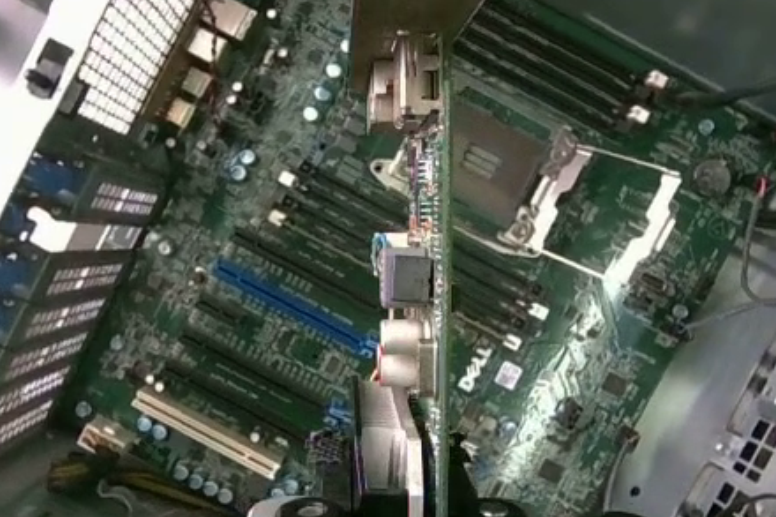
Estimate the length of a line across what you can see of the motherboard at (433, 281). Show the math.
Physical size ~ 29.3 cm
Endpoints: (170, 155), (655, 388)
Size in pixels = sqrt((655 - 170)**2 + (388 - 155)**2) = 538 px
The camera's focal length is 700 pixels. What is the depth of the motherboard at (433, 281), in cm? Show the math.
Depth = focal length * physical size / size in pixels = 700 * 29.3 / 538 = 38.1 cm
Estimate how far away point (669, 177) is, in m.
0.33
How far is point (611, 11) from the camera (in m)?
0.35
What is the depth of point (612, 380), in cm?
37.5
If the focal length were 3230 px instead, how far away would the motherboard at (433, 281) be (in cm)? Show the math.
Depth = focal length * physical size / size in pixels = 3230 * 29.3 / 538 = 175.9 cm
